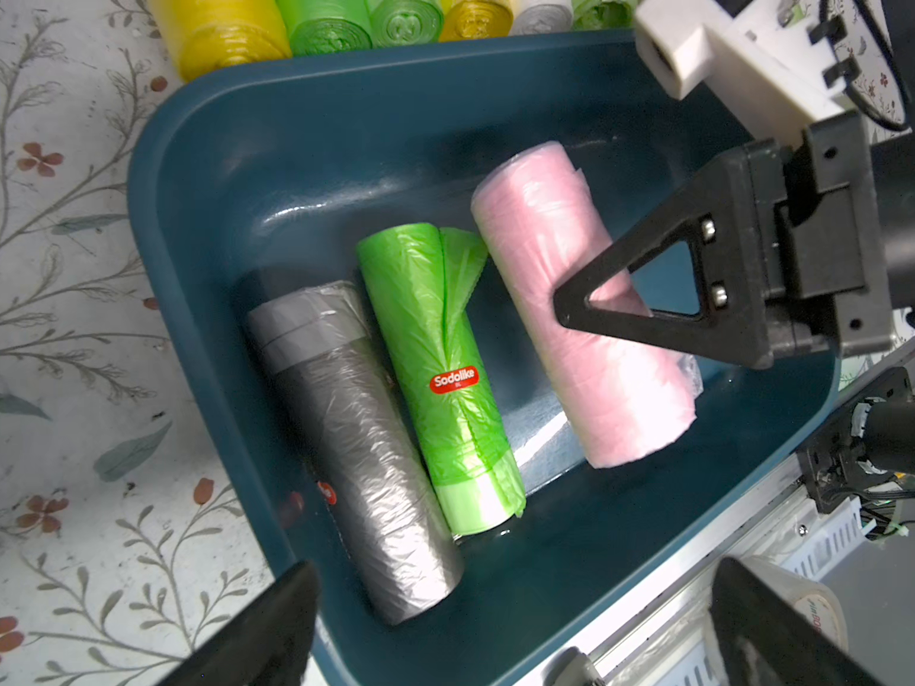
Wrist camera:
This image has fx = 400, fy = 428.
- How far am I from the pink roll @ column 625, row 386, measured at the fingertips?
- Approx. 90mm.
- How far am I from the bright green roll @ column 329, row 25, measured at the fingertips?
- Approx. 236mm.
- How far am I from the yellow roll @ column 214, row 33, measured at the fingertips?
- Approx. 223mm.
- How far am I from the grey roll @ column 325, row 368, measured at the fingertips?
- Approx. 119mm.
